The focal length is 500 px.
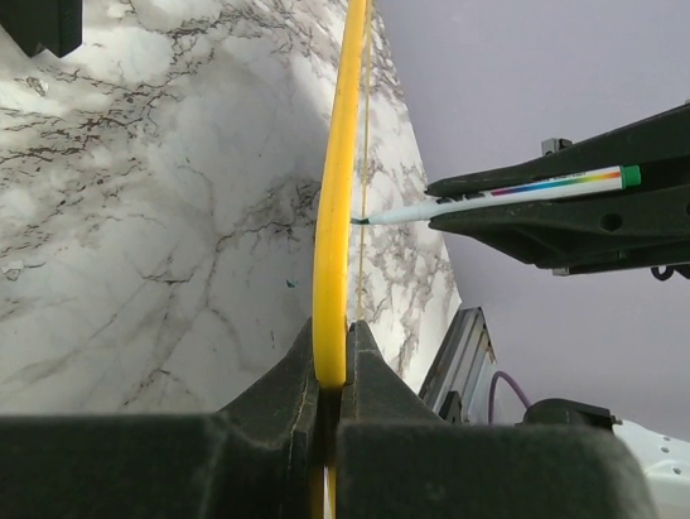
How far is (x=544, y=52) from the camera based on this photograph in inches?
22.83

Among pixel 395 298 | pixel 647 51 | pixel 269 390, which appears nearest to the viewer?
pixel 269 390

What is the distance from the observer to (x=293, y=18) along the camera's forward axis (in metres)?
0.380

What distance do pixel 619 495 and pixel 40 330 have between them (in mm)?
177

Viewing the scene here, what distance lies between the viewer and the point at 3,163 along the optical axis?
16.3 cm

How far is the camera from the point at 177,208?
0.229 metres

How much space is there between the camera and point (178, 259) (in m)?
0.222

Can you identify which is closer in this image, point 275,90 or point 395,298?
point 275,90

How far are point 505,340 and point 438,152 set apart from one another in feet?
0.949

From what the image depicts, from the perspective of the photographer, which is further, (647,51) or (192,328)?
(647,51)

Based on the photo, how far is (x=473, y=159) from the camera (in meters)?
0.646

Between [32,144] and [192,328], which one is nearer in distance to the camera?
[32,144]

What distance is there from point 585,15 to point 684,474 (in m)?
0.482

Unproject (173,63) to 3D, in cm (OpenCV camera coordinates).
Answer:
(-8.4, -9.6, 24.6)

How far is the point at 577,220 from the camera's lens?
0.722ft

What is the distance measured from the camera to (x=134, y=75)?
222 millimetres

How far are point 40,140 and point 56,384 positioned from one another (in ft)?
0.278

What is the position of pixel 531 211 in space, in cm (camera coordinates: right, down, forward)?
(8.6, -2.2, 22.5)

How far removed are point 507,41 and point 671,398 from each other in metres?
0.525

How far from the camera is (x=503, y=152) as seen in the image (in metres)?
0.630

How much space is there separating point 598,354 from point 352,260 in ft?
1.546

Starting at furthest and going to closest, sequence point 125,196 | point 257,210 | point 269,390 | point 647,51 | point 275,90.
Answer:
point 647,51, point 275,90, point 257,210, point 125,196, point 269,390

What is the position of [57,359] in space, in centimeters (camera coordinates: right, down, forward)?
(-9.5, 3.3, 16.5)
